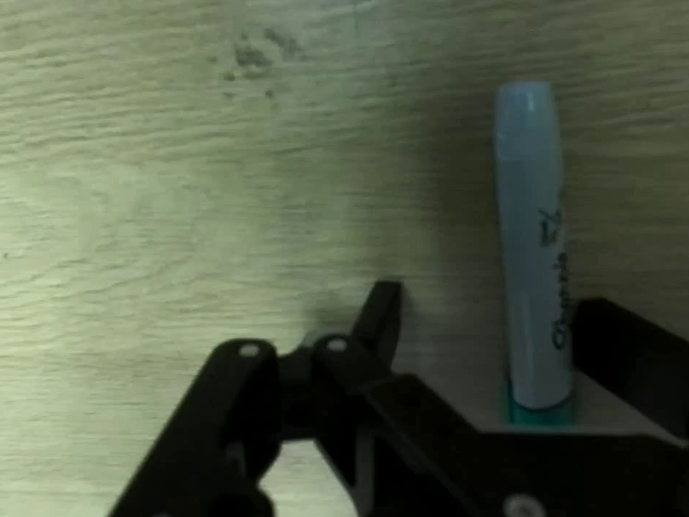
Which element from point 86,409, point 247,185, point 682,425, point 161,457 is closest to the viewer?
point 161,457

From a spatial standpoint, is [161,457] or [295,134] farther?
[295,134]

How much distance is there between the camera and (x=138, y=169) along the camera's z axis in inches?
6.25

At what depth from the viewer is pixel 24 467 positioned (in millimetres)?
226

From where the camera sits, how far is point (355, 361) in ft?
0.377

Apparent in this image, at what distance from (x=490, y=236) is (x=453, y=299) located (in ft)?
0.074

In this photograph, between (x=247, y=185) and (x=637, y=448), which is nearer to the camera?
(x=637, y=448)

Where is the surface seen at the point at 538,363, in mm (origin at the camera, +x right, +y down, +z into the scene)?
(52, 28, 141)

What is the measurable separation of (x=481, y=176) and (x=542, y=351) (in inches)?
1.94

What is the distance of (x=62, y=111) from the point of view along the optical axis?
0.156m

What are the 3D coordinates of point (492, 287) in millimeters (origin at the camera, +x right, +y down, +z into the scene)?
(43, 9, 153)

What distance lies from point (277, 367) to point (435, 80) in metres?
0.079

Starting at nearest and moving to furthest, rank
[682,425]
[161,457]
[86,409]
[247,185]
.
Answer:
[161,457]
[682,425]
[247,185]
[86,409]

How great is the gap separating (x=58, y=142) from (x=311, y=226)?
0.077m

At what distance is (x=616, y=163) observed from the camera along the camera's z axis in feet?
0.431

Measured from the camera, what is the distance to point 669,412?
0.131 meters

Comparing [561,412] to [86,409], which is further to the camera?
[86,409]

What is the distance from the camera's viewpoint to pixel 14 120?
16.0 centimetres

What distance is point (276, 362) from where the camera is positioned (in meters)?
0.119

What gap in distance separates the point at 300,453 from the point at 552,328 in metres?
0.071

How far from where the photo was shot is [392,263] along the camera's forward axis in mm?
156

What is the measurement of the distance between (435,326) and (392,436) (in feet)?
0.257

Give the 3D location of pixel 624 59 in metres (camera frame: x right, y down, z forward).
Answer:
(0.066, -0.047, 0.121)
